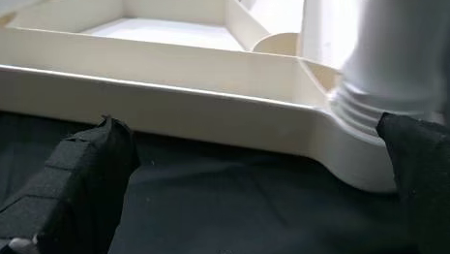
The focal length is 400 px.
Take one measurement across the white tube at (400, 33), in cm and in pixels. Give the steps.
Physical size ≈ 3.3 cm
Edges: (362, 23), (445, 45)
Size in the image = sqrt((445 - 362)^2 + (45 - 23)^2) = 86 px
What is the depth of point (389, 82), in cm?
16.3
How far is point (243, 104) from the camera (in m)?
0.184
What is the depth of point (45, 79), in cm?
20.2
